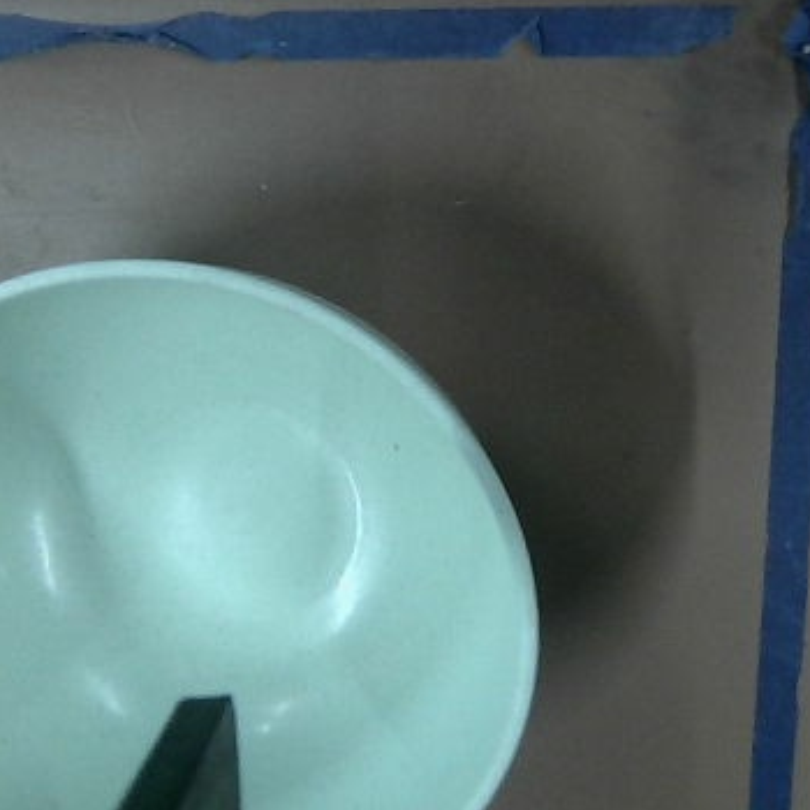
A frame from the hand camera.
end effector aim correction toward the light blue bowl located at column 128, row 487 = left 9.1 cm, up 1.6 cm
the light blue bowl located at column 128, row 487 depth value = 24.0 cm
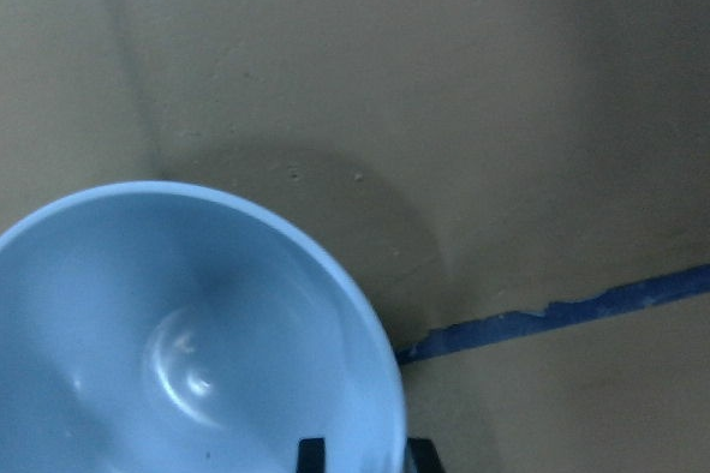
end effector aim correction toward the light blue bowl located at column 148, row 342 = left 7.6 cm, up 2.7 cm
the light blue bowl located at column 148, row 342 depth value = 19.7 cm
